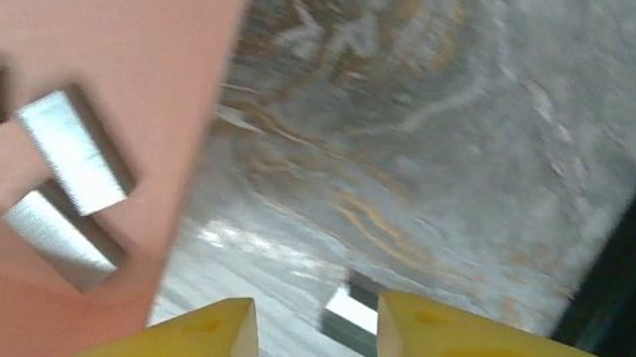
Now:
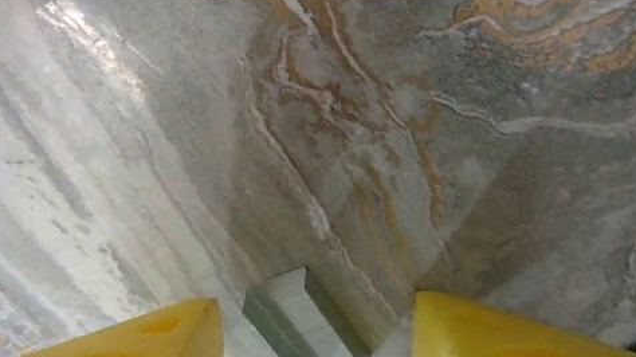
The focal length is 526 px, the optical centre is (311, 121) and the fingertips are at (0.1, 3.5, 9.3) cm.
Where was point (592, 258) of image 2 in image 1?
[528, 180]
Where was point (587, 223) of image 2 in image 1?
[504, 159]
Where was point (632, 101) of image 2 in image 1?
[470, 72]
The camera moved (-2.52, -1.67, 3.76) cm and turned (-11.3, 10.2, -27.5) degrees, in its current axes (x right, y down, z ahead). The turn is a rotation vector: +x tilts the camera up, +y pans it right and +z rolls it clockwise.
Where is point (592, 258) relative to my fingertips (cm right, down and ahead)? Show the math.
Same point in image 1: (528, 180)
Lens distortion: small
With the camera's turn undone = (528, 180) rotated by (11.3, -10.2, 27.5) degrees = (401, 145)
Parallax in x = 401 - 592 = -191 px
Pixels from centre = 401 - 311 = 90 px
Depth = (focal length · move right - pixels from centre · move ahead) / parallax = (526 · (-2.52) - 90 · 3.76) / (-191) = (-1325.52 - 338.4) / (-191) = -1663.92 / (-191) = 8.7 cm
Right of the camera = (x - centre x) · depth / focal length = (592 - 311) · 8.7 / 526 = 4.6 cm
Down from the camera = (y - centre y) · depth / focal length = (258 - 121) · 8.7 / 526 = 2.3 cm
From the fingertips = (right, down, depth) - fingertips = (4.6, 2.3, 8.7) - (0.1, 3.5, 9.3) = (4.5, -1.2, -0.6) cm
Between the fingers? maybe
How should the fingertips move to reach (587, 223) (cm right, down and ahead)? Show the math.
Same point in image 1: (504, 159)
Lens distortion: small
With the camera's turn undone = (504, 159) rotated by (11.3, -10.2, 27.5) degrees = (392, 118)
Parallax in x = 392 - 587 = -195 px
Pixels from centre = 392 - 311 = 81 px
Depth = (focal length · move right - pixels from centre · move ahead) / parallax = (526 · (-2.52) - 81 · 3.76) / (-195) = (-1325.52 - 304.56) / (-195) = -1630.08 / (-195) = 8.4 cm
Right of the camera = (x - centre x) · depth / focal length = (587 - 311) · 8.4 / 526 = 4.4 cm
Down from the camera = (y - centre y) · depth / focal length = (223 - 121) · 8.4 / 526 = 1.6 cm
From the fingertips = (right, down, depth) - fingertips = (4.4, 1.6, 8.4) - (0.1, 3.5, 9.3) = (4.3, -1.9, -0.9) cm
Between the fingers? no
